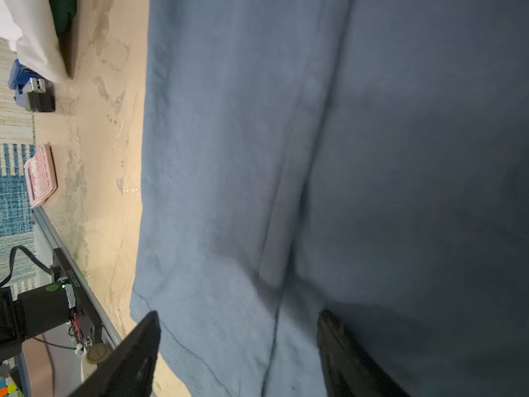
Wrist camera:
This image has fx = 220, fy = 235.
Lateral offset, tool tip to the cloth at (268, 172) (centimeters)? Reply in plain English.
About 1.5 centimetres to the right, I think.
How far ahead of your fingertips is the cloth at (268, 172), counting only the way the gripper faces (centimeters)? Reply in plain English.
Around 3.5 centimetres to go.
In the gripper frame, how far must I translate up or down so I'm aligned with the cloth at (268, 172) (centimeters)? Reply in plain English.
5.0 centimetres up relative to the gripper axis.
